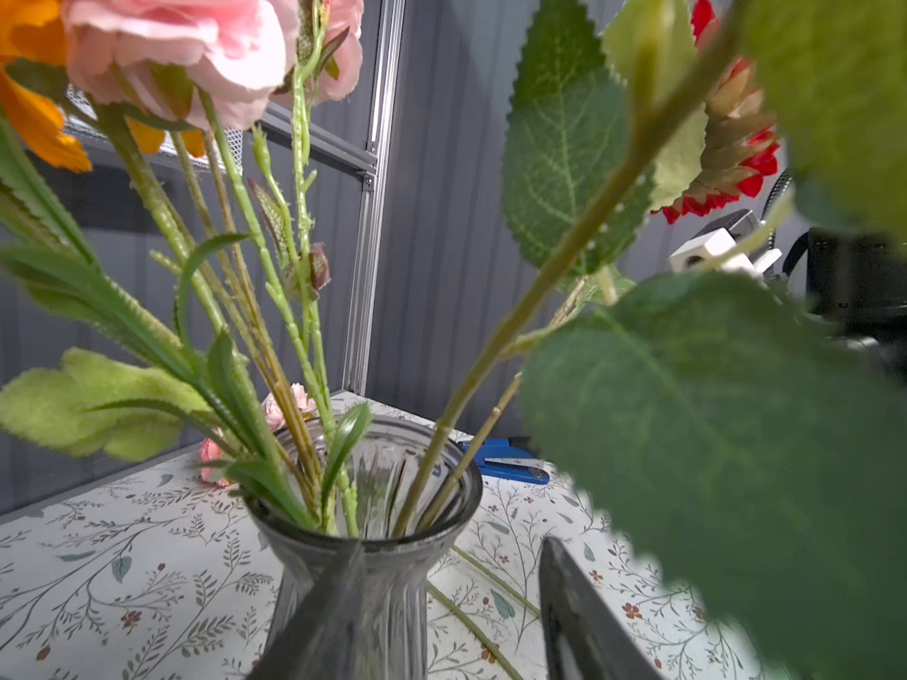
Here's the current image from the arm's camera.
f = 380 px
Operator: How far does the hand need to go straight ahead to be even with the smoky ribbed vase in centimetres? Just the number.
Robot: 1.9
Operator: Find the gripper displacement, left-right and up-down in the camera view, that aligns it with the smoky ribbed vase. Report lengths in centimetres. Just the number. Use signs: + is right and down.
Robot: -2.2, 7.4
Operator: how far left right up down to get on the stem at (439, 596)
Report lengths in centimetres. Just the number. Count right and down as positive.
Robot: -0.9, 27.7
